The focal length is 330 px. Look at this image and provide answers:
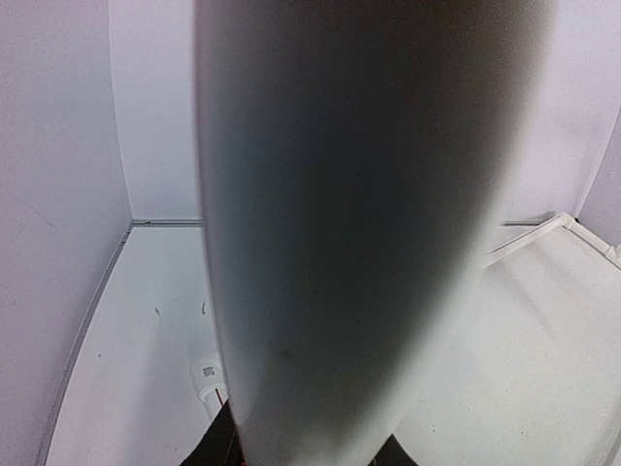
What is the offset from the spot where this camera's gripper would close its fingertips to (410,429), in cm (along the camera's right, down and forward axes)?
(11.2, 15.7, 19.2)

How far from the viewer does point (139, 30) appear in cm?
40.5

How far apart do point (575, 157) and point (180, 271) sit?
36.85 inches

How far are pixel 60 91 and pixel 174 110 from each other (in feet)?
0.673

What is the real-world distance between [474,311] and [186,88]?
55.8cm

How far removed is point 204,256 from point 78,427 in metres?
0.309

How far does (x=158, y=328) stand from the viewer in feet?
1.219

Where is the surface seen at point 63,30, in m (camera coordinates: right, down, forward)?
(-0.289, -0.238, 0.278)

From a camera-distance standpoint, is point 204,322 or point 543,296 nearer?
point 204,322

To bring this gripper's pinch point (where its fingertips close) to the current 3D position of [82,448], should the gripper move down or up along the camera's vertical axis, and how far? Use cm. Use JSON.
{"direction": "down", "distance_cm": 16.7}

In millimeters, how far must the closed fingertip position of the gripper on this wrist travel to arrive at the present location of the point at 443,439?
286

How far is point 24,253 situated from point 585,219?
4.018 feet

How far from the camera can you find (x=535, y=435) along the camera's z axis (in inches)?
10.31

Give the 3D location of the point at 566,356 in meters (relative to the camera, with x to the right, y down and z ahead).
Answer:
(0.388, 0.191, 0.353)

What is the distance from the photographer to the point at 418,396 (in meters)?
0.319

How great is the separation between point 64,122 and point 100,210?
16.1 cm

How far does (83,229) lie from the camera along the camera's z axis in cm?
39.2

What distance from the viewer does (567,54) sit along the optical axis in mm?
483

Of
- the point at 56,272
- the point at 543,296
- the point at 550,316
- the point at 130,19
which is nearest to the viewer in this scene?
the point at 56,272

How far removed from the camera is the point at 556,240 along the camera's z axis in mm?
622

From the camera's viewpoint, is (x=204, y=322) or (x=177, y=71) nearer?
(x=204, y=322)

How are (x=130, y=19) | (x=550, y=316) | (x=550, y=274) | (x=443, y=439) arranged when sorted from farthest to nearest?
(x=550, y=274) → (x=550, y=316) → (x=130, y=19) → (x=443, y=439)

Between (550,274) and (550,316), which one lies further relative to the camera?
(550,274)

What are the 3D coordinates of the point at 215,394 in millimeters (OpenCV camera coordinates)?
(-91, 176, 309)

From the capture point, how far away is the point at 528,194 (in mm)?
684

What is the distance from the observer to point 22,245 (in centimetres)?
25.4

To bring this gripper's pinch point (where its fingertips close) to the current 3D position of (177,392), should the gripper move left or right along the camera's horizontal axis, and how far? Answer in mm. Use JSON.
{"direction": "left", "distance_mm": 133}
